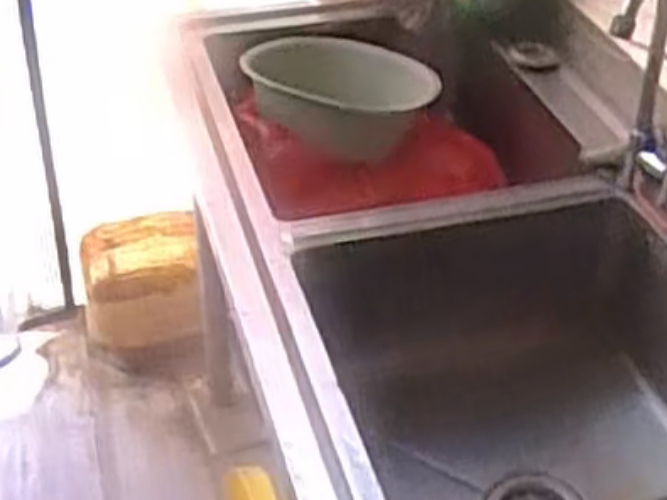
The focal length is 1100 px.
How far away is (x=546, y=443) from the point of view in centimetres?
126.4

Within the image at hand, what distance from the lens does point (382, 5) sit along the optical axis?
1.72m

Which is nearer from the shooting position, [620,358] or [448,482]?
[448,482]

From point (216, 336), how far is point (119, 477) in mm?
296

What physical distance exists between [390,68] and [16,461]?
0.92 m

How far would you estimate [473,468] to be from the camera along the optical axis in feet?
4.15

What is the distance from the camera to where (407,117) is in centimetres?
151.8

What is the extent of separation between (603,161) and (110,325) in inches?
42.69

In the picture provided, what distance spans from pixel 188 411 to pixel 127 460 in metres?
0.14

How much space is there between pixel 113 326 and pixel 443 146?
84.1cm

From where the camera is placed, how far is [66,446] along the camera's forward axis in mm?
1937

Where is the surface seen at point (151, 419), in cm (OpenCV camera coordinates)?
(-32.5, 30.4, 205.0)

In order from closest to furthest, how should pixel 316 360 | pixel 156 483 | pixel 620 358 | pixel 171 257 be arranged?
1. pixel 316 360
2. pixel 620 358
3. pixel 156 483
4. pixel 171 257

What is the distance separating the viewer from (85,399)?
2.08 meters

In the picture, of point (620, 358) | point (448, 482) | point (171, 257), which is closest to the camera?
point (448, 482)

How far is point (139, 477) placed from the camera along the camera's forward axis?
192.0 cm

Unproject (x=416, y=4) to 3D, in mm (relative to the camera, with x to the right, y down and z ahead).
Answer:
(132, -392, 1725)

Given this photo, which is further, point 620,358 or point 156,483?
point 156,483

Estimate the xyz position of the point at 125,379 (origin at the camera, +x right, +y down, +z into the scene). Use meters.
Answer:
(-0.380, 0.236, 2.101)

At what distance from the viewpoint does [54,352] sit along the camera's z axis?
2.11 meters

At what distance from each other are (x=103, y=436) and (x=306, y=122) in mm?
830

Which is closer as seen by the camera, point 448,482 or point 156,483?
point 448,482

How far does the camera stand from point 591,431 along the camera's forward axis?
1.25 meters
